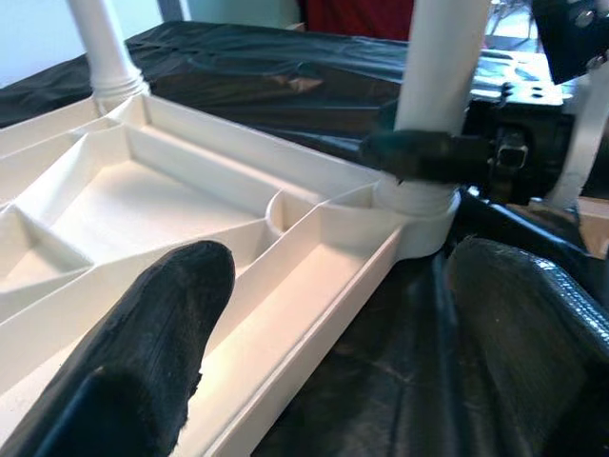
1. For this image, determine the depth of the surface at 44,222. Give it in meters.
~0.24 meters.
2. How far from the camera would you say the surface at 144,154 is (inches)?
~12 inches.
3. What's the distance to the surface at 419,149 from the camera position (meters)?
~0.19 meters.
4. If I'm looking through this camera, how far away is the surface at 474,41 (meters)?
~0.17 meters.
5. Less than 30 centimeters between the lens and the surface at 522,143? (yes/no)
Yes.
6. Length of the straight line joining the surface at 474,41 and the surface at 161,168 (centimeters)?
~23 centimeters.
